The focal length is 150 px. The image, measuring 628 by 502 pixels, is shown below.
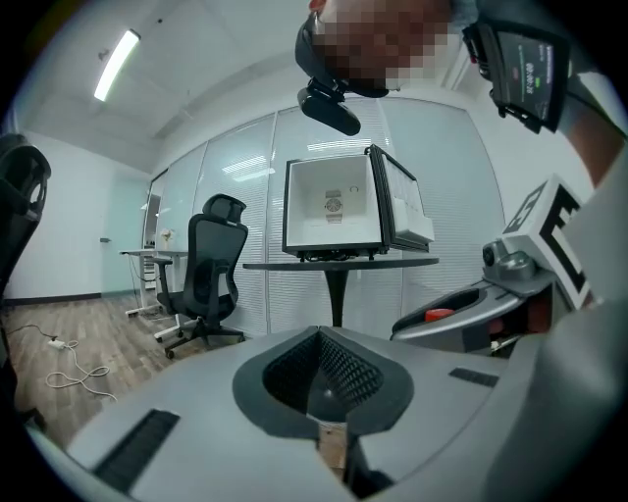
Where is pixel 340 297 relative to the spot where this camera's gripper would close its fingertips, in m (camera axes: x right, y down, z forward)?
(0.100, 0.157, 0.549)

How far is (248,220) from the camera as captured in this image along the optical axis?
4.142 ft

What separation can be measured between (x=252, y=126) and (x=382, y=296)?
2190mm

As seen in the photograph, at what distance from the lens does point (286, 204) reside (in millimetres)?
633

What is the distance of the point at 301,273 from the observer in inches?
44.41

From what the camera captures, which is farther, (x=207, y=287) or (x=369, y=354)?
(x=207, y=287)

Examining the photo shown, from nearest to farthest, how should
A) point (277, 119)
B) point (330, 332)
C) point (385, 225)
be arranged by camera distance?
point (330, 332)
point (385, 225)
point (277, 119)

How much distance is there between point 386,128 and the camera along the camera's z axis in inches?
39.68

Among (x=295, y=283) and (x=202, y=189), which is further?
(x=202, y=189)

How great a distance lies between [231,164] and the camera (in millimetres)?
1365

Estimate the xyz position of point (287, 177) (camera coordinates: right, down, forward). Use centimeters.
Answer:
(-13.6, -35.3, 65.3)

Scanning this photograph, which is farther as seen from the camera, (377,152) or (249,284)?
(249,284)

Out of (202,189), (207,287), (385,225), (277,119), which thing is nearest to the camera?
(385,225)

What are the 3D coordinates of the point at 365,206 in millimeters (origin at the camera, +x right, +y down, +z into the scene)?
(269, -252, 774)

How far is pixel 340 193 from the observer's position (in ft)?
2.661

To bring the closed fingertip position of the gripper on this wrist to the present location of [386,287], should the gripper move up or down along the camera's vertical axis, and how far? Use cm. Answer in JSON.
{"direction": "down", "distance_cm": 20.6}

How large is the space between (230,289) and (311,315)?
0.646 metres

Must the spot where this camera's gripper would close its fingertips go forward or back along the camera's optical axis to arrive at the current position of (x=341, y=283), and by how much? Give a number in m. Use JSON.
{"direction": "forward", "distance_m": 0.546}

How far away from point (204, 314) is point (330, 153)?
1.532 m

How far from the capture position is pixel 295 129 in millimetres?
1203

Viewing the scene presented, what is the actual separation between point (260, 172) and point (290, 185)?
2.851 ft

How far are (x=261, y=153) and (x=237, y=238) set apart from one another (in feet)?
3.011

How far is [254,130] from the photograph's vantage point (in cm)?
132.5

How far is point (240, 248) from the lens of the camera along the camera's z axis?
44.49 inches

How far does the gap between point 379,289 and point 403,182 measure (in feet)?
2.369

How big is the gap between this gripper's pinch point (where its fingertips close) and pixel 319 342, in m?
0.018

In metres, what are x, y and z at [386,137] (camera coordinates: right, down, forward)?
(0.594, -0.979, 1.009)
